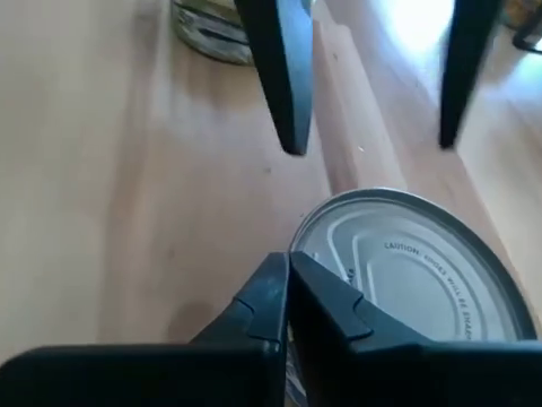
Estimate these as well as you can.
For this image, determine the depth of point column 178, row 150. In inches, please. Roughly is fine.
7 in.

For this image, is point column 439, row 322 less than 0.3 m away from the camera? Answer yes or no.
Yes.

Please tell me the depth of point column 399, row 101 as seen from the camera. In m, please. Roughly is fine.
0.23 m.

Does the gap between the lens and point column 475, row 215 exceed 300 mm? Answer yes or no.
No.

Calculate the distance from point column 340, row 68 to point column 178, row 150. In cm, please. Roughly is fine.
13 cm.

